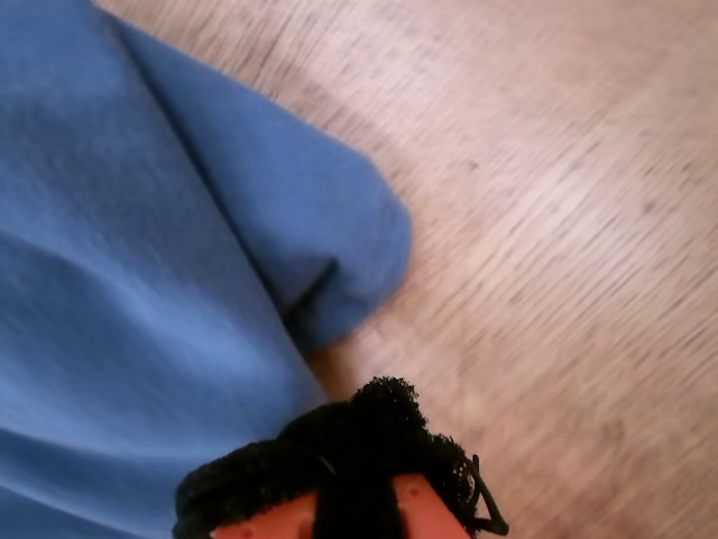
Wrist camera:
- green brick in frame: no
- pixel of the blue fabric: <147, 282>
